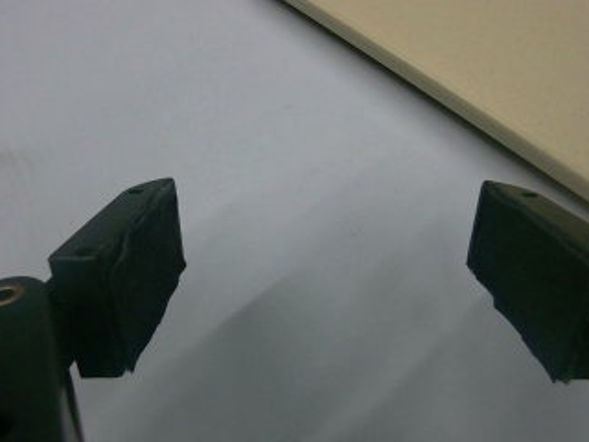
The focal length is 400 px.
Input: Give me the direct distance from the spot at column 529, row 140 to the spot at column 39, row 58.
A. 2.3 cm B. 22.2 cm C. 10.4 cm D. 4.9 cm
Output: B
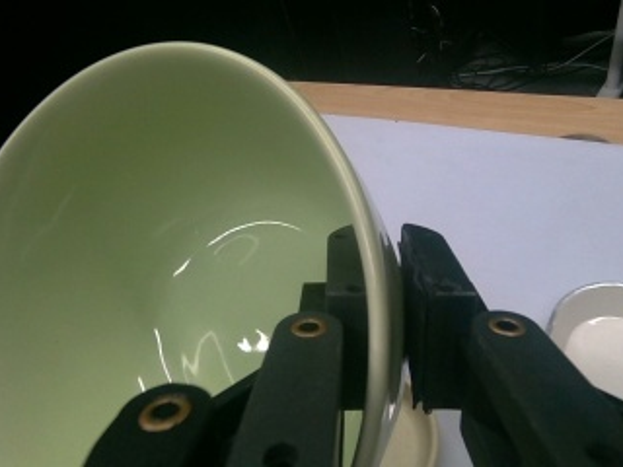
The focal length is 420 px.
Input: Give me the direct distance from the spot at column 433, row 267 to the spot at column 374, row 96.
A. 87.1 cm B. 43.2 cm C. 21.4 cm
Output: B
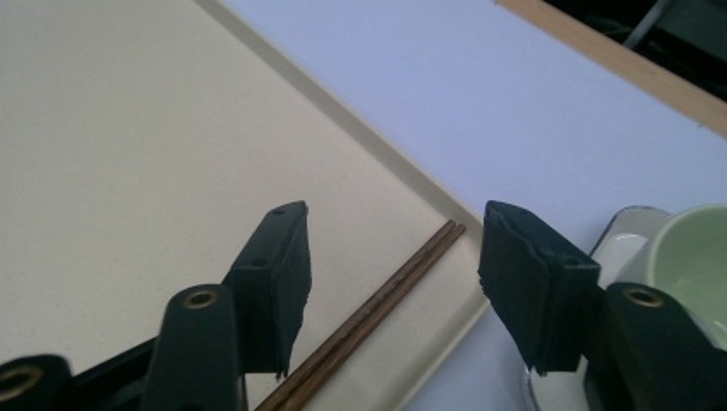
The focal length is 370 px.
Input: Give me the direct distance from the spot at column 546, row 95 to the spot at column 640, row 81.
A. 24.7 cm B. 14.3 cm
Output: B
